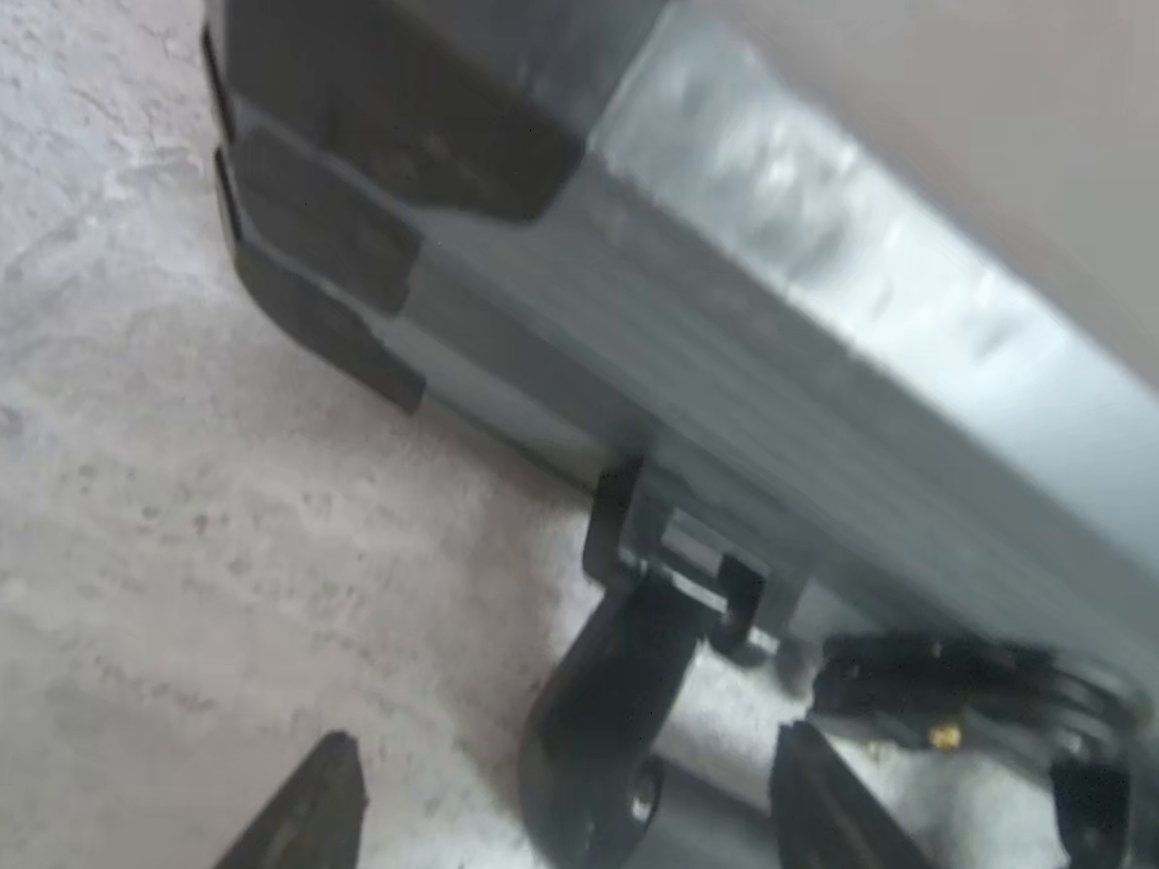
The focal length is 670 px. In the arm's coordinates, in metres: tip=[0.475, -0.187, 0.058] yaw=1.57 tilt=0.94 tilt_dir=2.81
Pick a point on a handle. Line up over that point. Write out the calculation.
Handle: pixel (604, 698)
Going straight down, the gripper lands at: (519, 745)
Gap right in the picture ≈ 0.012 m
Gap up in the picture ≈ 0.007 m
Picture right, in the arm's axes = (cos(yaw), sin(yaw)) = (cos(1.57), sin(1.57)) = (0.001, 1.000)
Picture up, in the arm's axes = (-sin(yaw), cos(yaw)) = (-1.000, 0.001)
Move = gap right × picture right + gap up × picture up = 0.012 × (0.001, 1.000) + 0.007 × (-1.000, 0.001) = (-0.007, 0.012) m
Goal = tip + move = (0.475, -0.187) + (-0.007, 0.012) = (0.468, -0.175) m
Length of the move = √((-0.007)² + 0.012²) = 0.014 m
Already lined up (within 0.02 m)? 0.014 < 0.02, so yes
